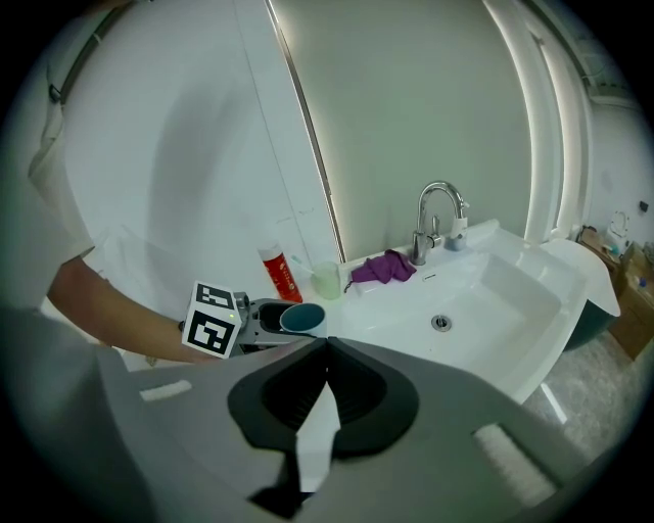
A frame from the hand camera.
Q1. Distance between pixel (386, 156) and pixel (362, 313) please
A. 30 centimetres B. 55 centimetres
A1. B.

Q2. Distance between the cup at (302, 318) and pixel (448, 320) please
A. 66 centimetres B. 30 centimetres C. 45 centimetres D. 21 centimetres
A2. C.

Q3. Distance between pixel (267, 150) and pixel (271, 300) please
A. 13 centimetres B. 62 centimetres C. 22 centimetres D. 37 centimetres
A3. D.

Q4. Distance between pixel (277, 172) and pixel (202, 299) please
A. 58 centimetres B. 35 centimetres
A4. B.

